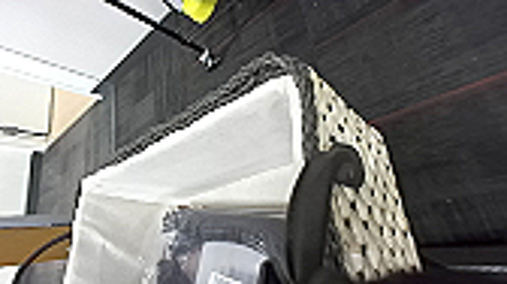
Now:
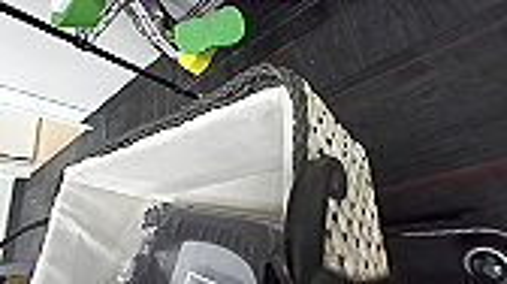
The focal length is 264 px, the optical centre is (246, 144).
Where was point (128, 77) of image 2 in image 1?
[134, 40]
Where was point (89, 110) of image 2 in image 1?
[96, 77]
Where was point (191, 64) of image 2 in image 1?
[195, 13]
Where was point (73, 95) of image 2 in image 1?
[81, 61]
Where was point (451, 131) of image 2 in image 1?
[452, 53]
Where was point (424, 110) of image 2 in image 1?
[426, 36]
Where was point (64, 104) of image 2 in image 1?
[73, 70]
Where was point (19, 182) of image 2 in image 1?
[37, 156]
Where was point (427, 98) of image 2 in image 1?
[429, 23]
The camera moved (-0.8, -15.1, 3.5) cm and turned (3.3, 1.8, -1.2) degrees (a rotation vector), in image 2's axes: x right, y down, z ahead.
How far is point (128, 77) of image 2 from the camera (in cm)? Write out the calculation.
Match in image 1: (134, 40)
Lens distortion: small
Without the rotation = (134, 40) rotated by (-3.3, -1.8, 1.2) degrees = (129, 54)
Disparity in y = 54 − 77 = -23 px
Pixels from centre = 54 − 144 = -90 px
Depth = (focal length × move down − pixels from centre × move ahead) / disparity = (264 × (-15.1) − (-90) × 3.5) / (-23) = (-3986.4 − (-315)) / (-23) = -3671.4 / (-23) = 159.6 cm
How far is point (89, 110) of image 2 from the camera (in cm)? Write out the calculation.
Match in image 1: (96, 77)
Lens distortion: small
Without the rotation = (96, 77) rotated by (-3.3, -1.8, 1.2) degrees = (88, 89)
Disparity in y = 89 − 110 = -21 px
Pixels from centre = 89 − 144 = -55 px
Depth = (focal length × move down − pixels from centre × move ahead) / disparity = (264 × (-15.1) − (-55) × 3.5) / (-21) = (-3986.4 − (-192.5)) / (-21) = -3793.9 / (-21) = 180.7 cm
